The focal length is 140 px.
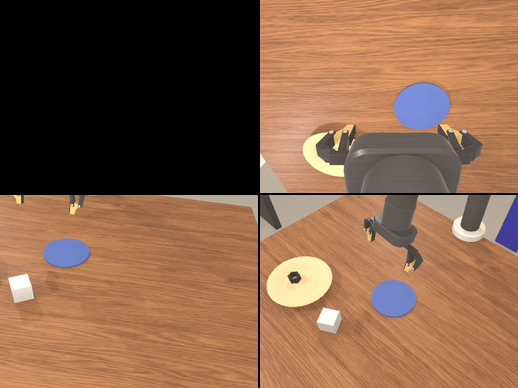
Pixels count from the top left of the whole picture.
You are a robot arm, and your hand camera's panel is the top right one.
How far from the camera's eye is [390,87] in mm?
251

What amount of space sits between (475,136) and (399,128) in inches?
6.25

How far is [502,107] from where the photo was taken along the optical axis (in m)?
0.261

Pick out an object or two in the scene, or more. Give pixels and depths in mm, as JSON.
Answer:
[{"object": "coaster", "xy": [421, 105], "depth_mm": 262}]

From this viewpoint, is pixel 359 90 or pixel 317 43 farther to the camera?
pixel 359 90

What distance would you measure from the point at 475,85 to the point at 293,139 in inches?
15.45

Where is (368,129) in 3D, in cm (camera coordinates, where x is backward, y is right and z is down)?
(-30.0, -4.4, 6.9)

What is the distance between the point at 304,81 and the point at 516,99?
0.377m

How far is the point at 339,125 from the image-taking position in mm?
299

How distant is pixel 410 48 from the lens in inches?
8.56

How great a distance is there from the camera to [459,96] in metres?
0.253

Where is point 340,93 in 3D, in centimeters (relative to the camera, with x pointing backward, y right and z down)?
(-26.2, -8.9, -0.4)

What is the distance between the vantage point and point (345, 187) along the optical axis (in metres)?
0.413

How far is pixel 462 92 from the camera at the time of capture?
250 millimetres

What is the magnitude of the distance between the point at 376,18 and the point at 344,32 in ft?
0.171

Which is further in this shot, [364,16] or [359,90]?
[359,90]

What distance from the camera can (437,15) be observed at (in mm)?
195

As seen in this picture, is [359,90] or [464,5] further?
[359,90]
